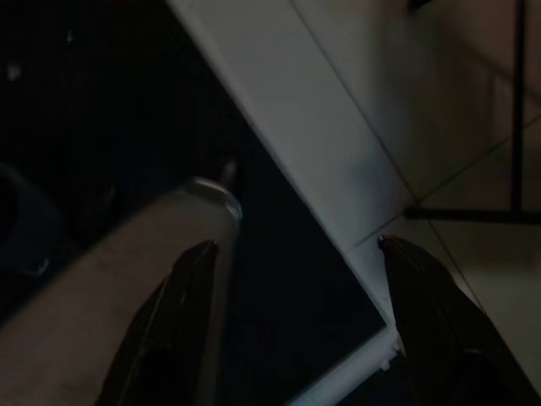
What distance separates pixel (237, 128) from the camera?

25.6 in

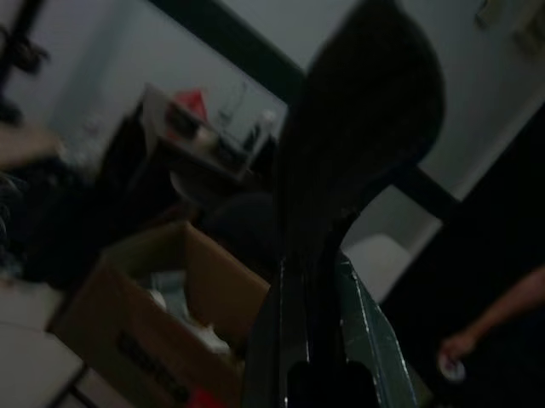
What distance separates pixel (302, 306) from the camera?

2.9 in

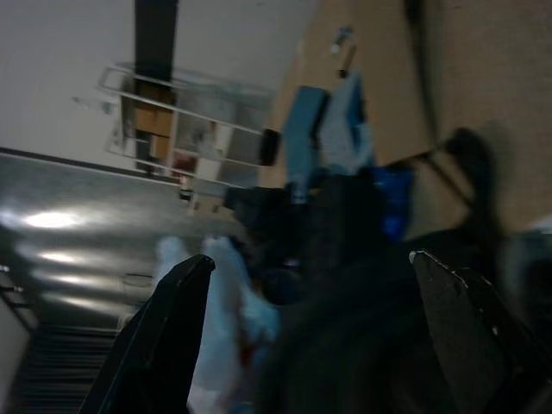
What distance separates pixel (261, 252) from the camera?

12.7 in

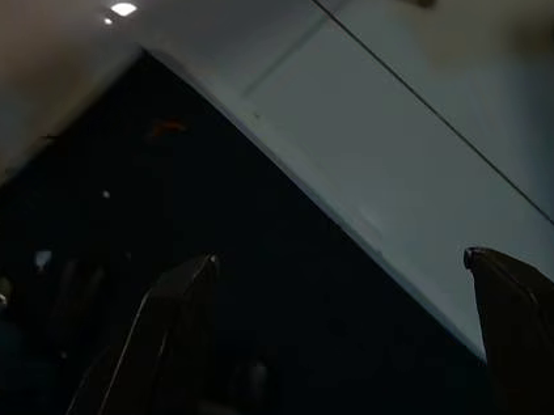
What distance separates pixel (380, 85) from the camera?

25.8 in

